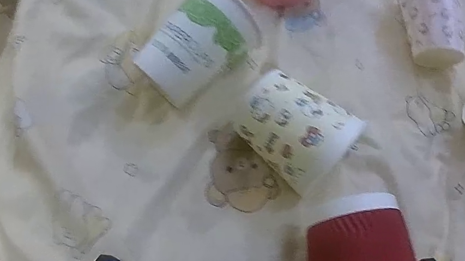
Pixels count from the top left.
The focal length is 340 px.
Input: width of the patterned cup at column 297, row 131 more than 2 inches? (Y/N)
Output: Y.
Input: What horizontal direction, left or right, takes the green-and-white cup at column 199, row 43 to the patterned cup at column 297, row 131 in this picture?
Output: right
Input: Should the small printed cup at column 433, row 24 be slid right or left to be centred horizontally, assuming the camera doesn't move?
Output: left
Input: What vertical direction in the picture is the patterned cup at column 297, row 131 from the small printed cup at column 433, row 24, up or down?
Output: down
